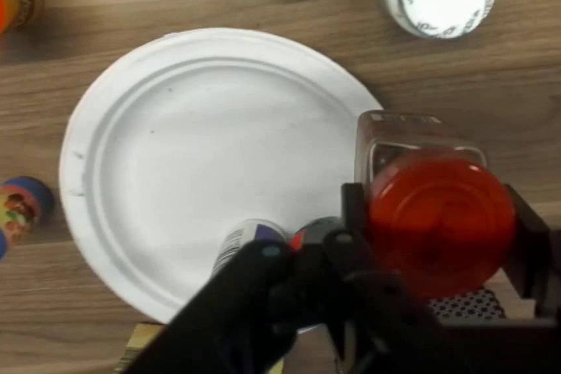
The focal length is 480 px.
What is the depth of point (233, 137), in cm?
30.4
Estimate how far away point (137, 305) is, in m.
0.326
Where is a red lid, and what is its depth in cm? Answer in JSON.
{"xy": [441, 225], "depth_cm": 13.9}
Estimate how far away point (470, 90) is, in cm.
29.9
